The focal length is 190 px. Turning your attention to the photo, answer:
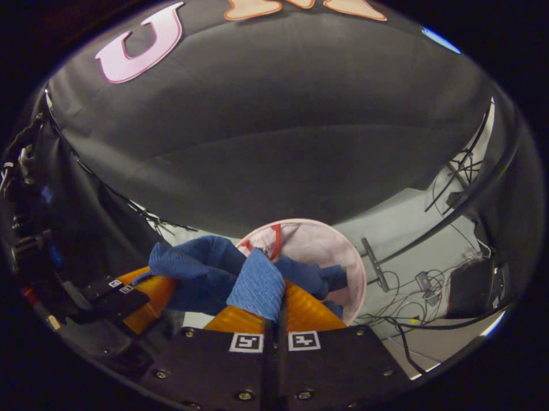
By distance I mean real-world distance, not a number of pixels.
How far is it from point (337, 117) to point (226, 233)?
0.80 metres

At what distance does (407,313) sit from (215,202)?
3.369 feet

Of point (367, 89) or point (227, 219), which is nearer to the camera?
point (367, 89)

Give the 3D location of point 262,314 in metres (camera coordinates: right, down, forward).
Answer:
(-0.007, 0.075, 0.093)

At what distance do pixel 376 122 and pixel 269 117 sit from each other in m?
0.25

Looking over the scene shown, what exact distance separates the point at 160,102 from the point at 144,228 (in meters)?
0.71

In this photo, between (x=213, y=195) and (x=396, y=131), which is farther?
(x=213, y=195)

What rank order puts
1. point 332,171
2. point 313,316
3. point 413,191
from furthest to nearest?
1. point 413,191
2. point 332,171
3. point 313,316

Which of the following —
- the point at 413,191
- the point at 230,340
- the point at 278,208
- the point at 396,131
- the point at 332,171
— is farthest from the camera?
the point at 413,191

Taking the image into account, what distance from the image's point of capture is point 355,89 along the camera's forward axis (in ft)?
0.92

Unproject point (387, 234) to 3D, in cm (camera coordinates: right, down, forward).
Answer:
(59.1, 16.7, 81.8)

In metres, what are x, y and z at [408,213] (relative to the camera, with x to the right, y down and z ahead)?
(0.756, 0.044, 0.838)

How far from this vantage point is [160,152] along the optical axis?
1.399 feet

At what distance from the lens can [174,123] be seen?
0.36 meters

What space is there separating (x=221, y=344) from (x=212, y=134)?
0.45 meters

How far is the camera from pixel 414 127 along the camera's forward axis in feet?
1.08

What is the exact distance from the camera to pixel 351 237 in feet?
2.90

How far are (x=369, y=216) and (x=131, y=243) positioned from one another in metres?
1.24

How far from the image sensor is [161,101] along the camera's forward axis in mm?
297

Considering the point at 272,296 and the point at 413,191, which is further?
the point at 413,191

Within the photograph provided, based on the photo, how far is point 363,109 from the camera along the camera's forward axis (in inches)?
12.55

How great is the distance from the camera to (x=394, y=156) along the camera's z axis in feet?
1.46

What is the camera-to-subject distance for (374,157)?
45.3 cm
